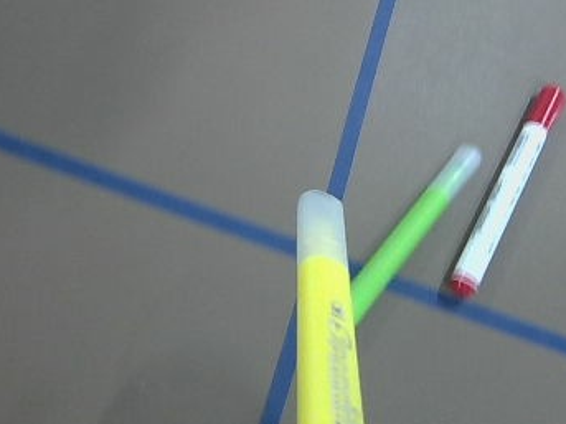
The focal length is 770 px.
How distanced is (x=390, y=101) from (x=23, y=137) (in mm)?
211

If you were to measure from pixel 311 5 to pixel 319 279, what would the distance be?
29.4cm

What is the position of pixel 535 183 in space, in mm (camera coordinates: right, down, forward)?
(154, -17, 467)

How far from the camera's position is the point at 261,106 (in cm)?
44.0

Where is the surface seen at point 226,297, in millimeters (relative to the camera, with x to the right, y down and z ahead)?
(-30, 45, 412)

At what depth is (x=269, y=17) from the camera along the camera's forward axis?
1.487ft

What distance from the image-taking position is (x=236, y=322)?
41.0 centimetres

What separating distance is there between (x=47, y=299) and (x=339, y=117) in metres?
0.191

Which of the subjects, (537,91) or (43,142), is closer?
(43,142)

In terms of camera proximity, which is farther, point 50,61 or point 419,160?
point 419,160

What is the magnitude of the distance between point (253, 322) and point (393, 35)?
0.643ft

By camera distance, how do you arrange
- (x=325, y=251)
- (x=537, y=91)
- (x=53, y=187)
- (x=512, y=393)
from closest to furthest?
(x=325, y=251), (x=53, y=187), (x=512, y=393), (x=537, y=91)

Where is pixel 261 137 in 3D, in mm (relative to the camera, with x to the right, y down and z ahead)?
(-12, -42, 435)

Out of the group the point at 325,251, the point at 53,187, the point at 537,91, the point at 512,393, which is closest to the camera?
the point at 325,251

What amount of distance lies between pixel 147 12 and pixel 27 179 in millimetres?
118

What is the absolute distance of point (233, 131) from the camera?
433mm

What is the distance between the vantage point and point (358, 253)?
43.3 cm

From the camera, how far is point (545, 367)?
443 mm

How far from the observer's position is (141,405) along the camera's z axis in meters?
0.391

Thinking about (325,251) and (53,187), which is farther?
(53,187)

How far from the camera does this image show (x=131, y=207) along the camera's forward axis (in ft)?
1.348

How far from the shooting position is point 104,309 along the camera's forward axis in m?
0.397

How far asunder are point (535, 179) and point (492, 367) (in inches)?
4.61
